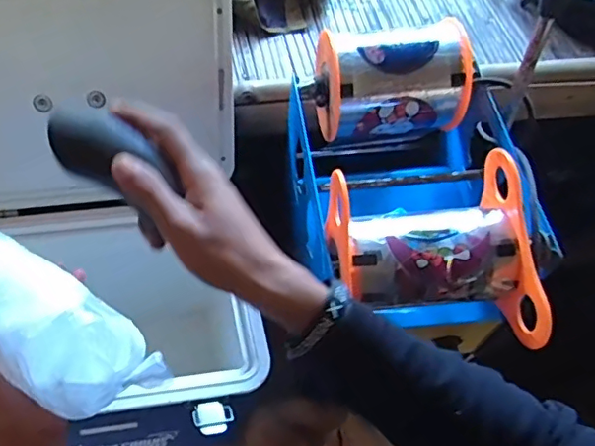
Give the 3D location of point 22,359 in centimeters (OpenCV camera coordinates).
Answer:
(-22.0, 10.9, 41.2)

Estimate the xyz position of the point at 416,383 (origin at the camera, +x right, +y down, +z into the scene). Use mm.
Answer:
(76, 105, 368)

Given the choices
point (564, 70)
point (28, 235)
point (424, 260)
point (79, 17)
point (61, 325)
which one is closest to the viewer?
point (61, 325)

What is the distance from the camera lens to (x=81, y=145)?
0.361m

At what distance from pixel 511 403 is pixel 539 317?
107mm

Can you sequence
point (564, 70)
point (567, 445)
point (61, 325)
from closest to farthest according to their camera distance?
point (567, 445)
point (61, 325)
point (564, 70)

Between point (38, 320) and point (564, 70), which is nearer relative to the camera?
point (38, 320)

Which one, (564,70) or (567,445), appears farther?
(564,70)

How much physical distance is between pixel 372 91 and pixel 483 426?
1.159 feet

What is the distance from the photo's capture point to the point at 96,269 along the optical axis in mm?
825

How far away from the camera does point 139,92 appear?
2.081 ft

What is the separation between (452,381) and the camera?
37.2 cm

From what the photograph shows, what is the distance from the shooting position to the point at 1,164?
61.1 centimetres

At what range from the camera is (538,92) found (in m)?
0.799

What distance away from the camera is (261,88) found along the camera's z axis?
0.686 meters

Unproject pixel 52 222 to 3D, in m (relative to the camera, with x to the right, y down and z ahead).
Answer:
(-0.307, 0.000, 0.660)

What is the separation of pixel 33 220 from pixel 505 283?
0.529 m

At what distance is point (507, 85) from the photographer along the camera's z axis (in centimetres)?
62.3

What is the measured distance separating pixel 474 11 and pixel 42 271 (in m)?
0.707

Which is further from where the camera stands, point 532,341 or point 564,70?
point 564,70

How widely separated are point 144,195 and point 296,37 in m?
0.505

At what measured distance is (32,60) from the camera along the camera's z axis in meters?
0.586

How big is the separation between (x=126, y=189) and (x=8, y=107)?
34.9 centimetres
